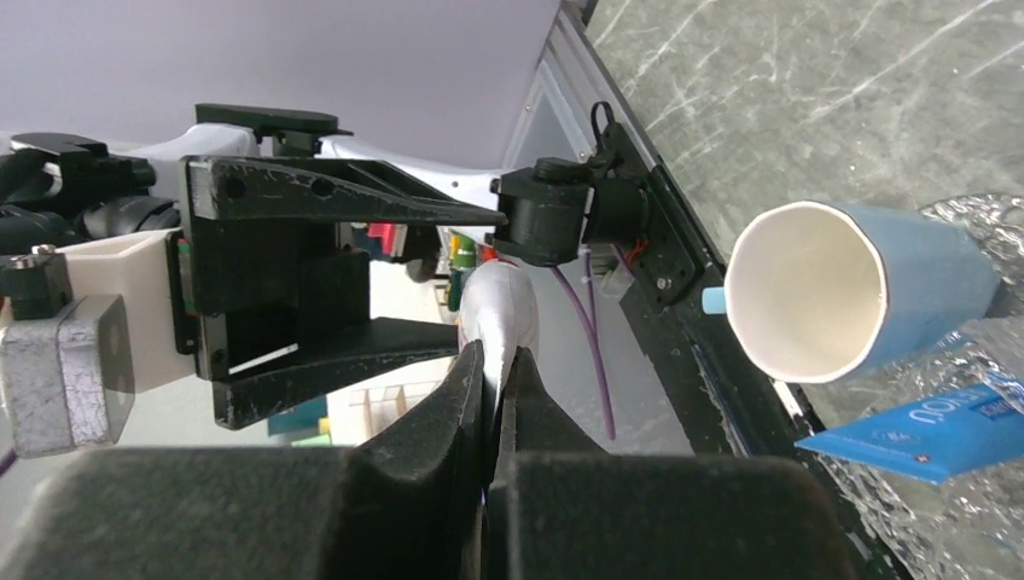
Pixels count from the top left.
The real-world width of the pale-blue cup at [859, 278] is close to 7.1 cm.
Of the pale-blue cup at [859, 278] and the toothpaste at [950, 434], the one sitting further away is the pale-blue cup.
